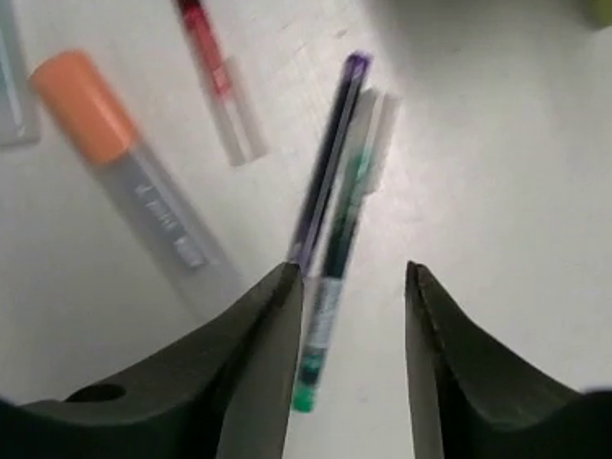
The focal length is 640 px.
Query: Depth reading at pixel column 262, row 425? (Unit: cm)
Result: 10.3 cm
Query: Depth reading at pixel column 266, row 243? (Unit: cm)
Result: 27.7 cm
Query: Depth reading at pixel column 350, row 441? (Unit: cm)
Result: 28.6 cm
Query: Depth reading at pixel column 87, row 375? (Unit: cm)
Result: 27.2 cm
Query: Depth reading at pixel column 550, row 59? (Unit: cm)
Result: 28.6 cm
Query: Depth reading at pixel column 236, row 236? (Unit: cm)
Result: 27.5 cm
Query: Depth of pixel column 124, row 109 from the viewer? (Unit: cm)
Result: 26.3 cm
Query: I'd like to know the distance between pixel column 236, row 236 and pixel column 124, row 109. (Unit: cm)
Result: 6.8 cm
